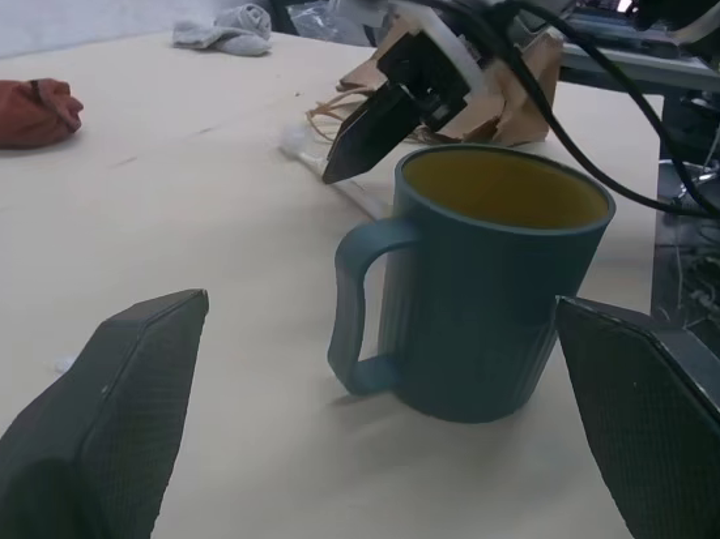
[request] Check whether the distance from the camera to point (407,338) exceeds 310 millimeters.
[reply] No.
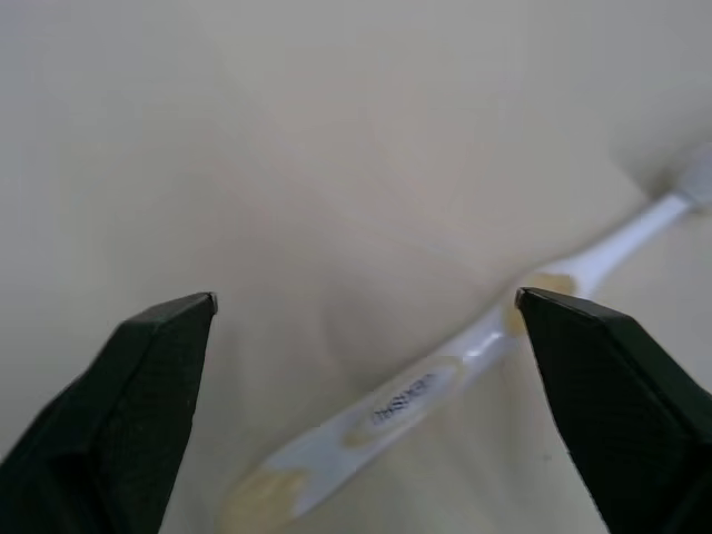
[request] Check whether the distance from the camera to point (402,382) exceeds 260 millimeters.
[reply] No.
